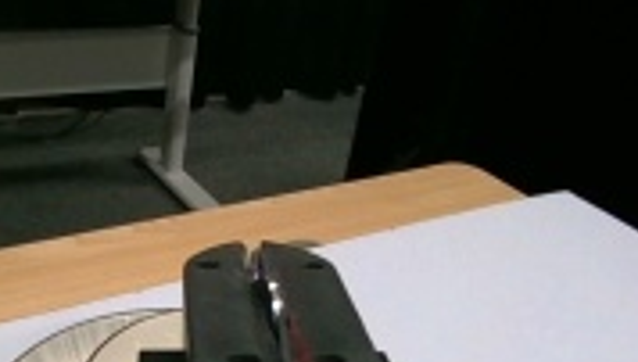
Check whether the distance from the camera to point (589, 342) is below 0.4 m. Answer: No
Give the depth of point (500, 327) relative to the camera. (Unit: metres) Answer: 0.488 m
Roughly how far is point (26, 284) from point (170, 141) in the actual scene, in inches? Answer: 57.5 in
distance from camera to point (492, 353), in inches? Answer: 18.3 in
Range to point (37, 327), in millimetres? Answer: 393 mm
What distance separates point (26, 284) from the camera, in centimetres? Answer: 45.9 cm
